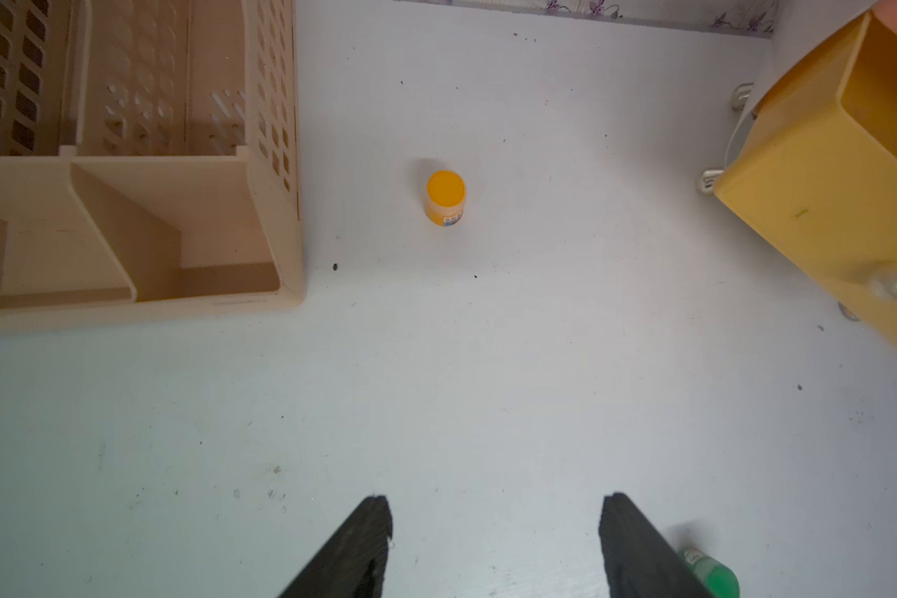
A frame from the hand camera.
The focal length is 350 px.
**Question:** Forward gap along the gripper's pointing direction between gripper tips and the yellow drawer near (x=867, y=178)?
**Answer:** 14.0 cm

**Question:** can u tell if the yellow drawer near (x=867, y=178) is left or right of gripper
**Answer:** right

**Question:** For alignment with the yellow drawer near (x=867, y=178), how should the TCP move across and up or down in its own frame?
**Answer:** 20.2 cm right and 6.1 cm up

